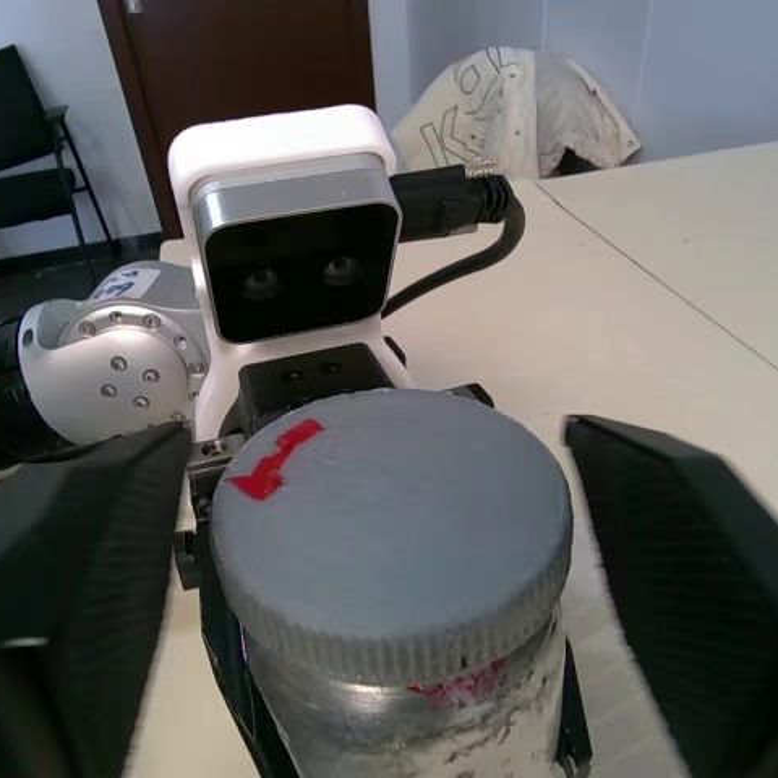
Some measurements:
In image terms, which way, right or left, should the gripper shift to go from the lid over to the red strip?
left
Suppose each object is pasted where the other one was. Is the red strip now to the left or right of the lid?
right
